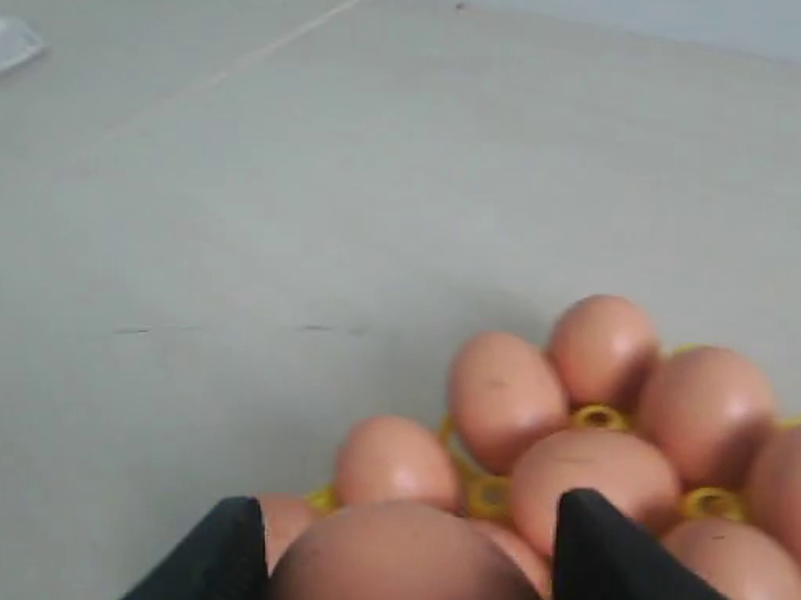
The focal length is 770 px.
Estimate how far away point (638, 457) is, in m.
0.24
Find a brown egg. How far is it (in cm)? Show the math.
Location: (706, 402)
Opposite edges: (675, 464), (739, 355)
Size in pixels = sqrt((739 - 675)^2 + (464 - 355)^2) = 126 px
Actual size: about 4.1 cm
Depth = focal length * actual size / size in pixels = 770 * 4.1 / 126 = 25.1 cm
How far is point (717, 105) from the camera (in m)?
0.49
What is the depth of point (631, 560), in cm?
9.2
